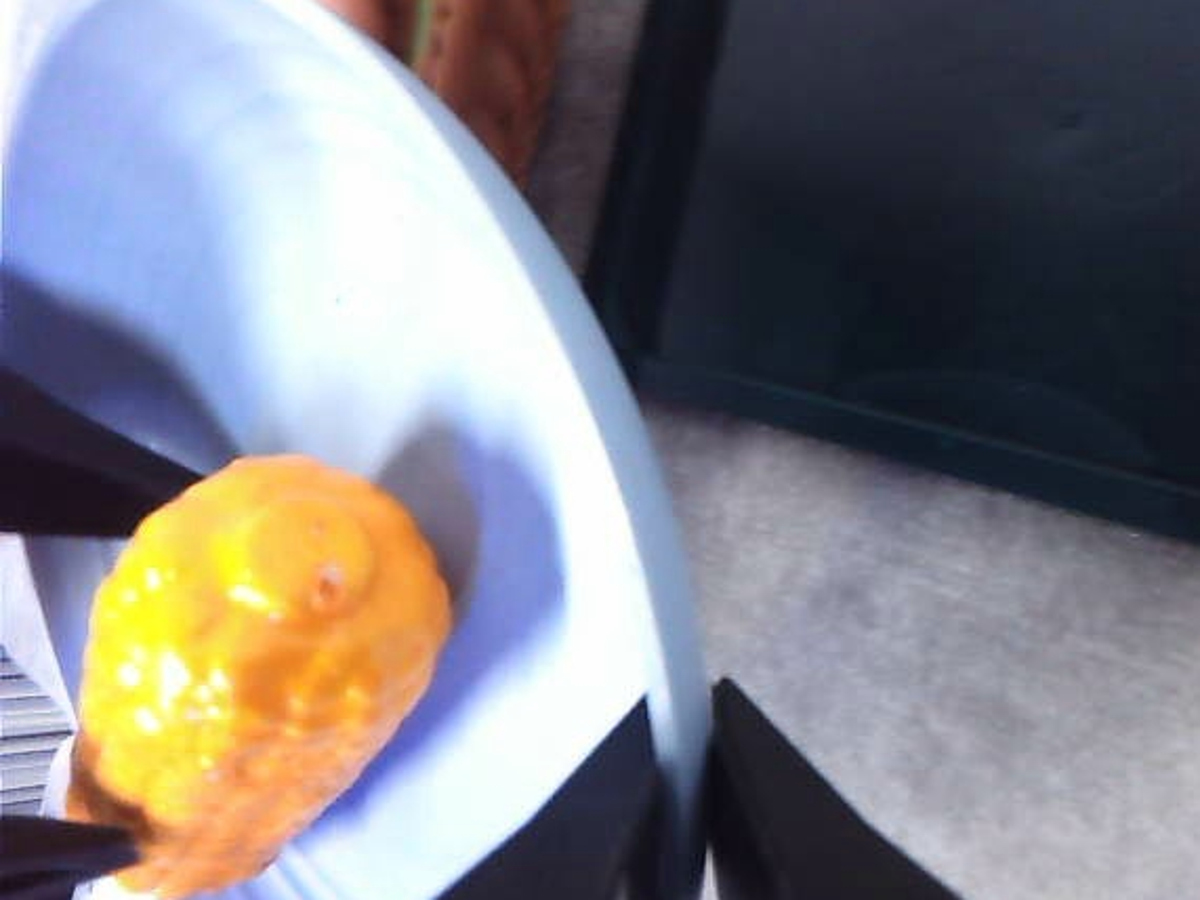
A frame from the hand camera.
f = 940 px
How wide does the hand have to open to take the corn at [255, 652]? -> Approximately 4.4 cm.
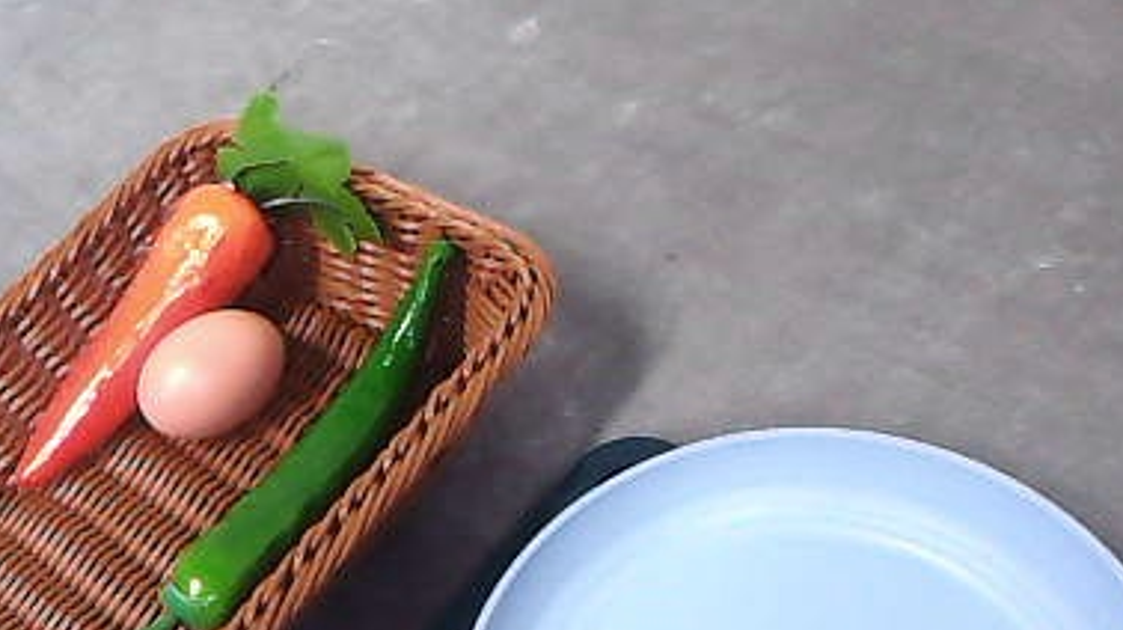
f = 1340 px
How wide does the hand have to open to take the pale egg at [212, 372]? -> Approximately 5.3 cm.
